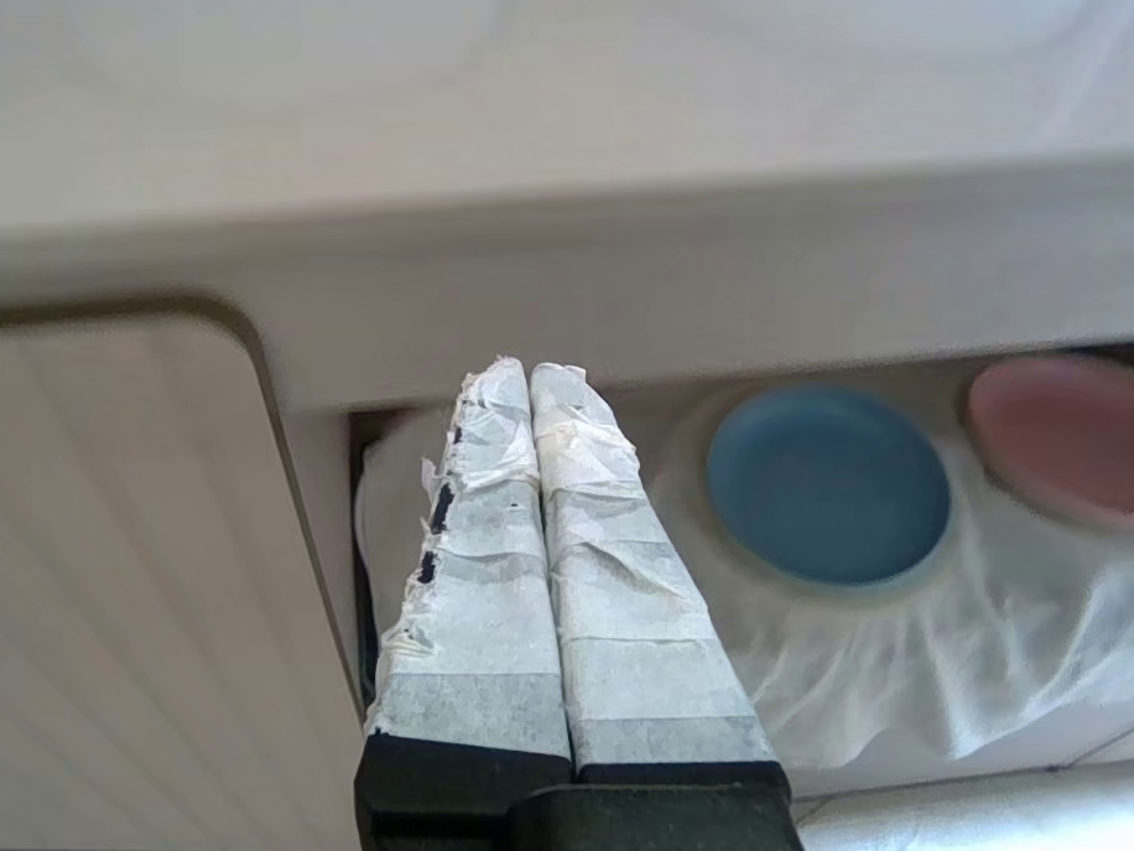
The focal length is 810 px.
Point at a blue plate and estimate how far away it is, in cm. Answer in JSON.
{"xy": [825, 468], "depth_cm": 71.3}
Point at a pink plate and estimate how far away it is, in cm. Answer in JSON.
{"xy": [1095, 440], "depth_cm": 72.4}
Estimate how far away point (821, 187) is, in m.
0.260
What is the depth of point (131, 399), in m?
0.298
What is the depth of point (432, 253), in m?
0.275
